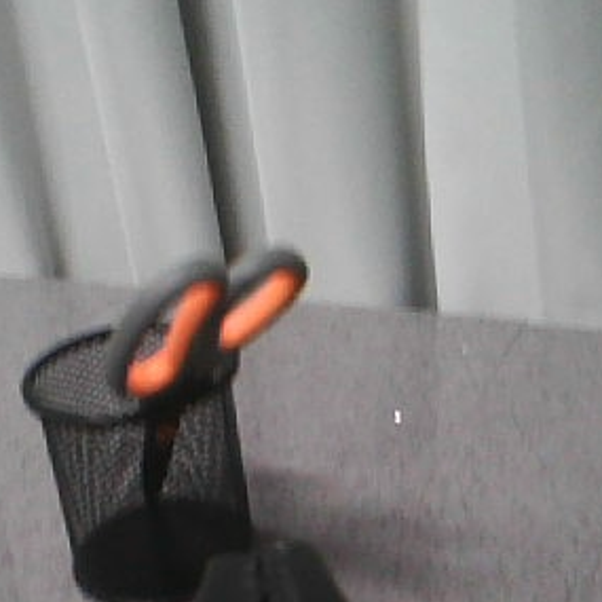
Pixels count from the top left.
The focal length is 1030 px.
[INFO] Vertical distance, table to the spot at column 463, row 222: 6cm
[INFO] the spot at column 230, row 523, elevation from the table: 3cm
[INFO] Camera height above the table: 28cm
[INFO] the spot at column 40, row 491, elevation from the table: 0cm
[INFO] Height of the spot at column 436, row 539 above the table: 0cm
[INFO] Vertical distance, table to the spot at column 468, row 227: 6cm
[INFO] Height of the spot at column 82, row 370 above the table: 8cm
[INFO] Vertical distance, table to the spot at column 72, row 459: 7cm
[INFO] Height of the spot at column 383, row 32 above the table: 17cm
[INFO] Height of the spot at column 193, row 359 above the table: 12cm
